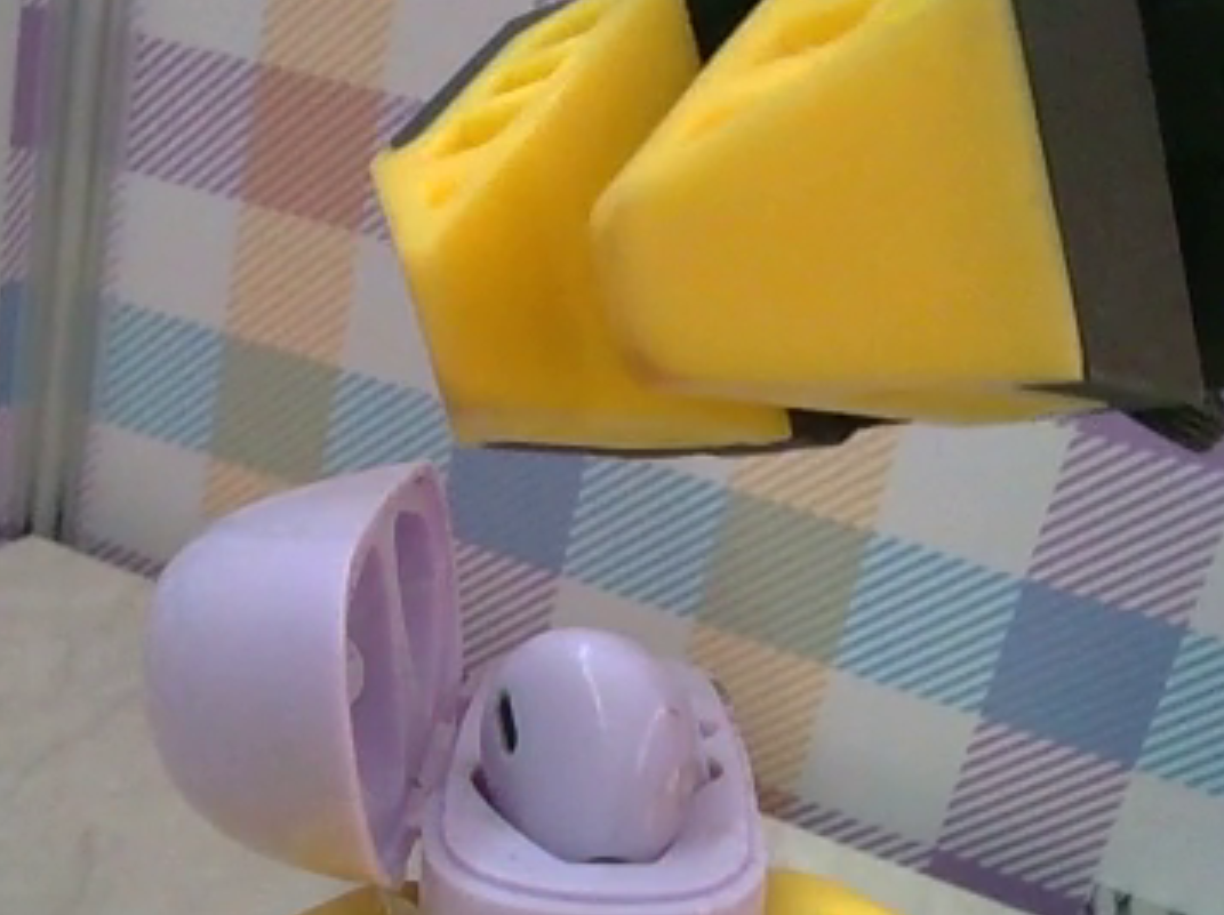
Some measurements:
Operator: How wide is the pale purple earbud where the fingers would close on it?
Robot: 1.2 centimeters
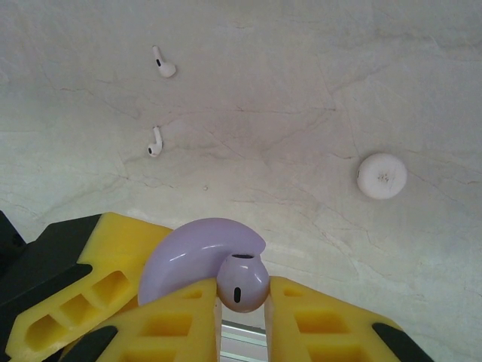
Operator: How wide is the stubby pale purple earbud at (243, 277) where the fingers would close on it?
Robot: 1.5 centimeters
